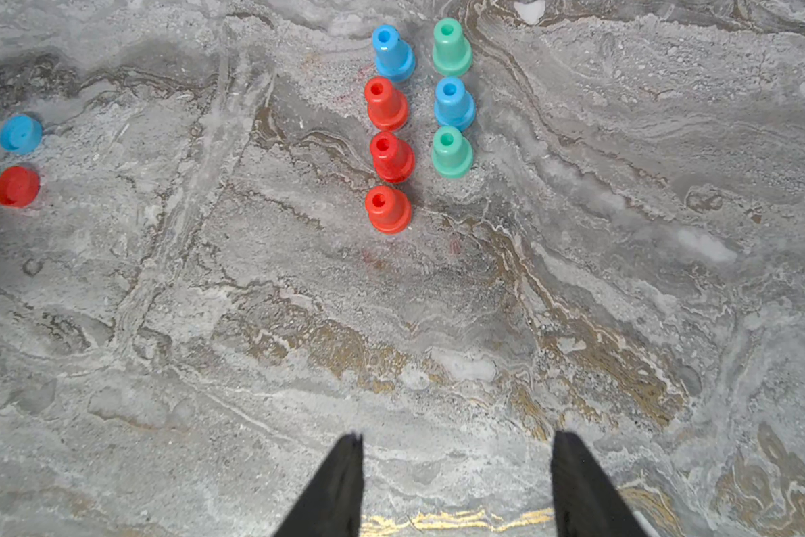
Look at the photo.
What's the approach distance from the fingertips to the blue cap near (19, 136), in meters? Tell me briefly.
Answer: 0.241 meters ahead.
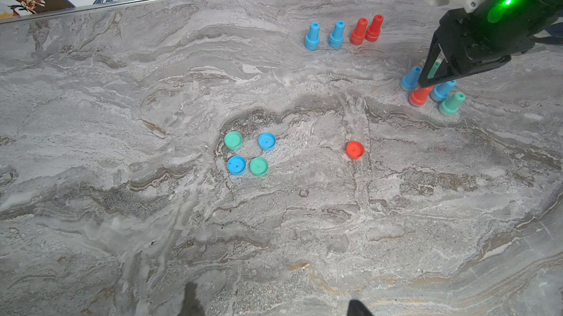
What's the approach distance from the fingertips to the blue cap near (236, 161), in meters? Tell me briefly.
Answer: 0.254 meters ahead.
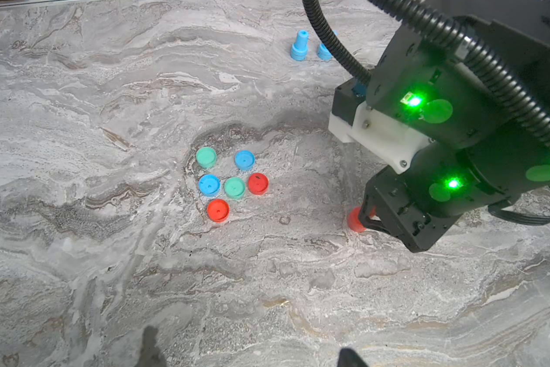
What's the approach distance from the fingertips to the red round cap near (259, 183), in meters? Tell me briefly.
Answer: 0.281 meters ahead.
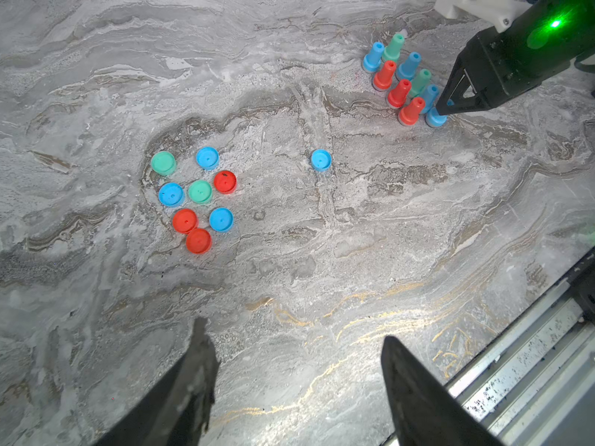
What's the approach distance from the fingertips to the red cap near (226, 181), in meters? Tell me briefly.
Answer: 0.217 meters ahead.
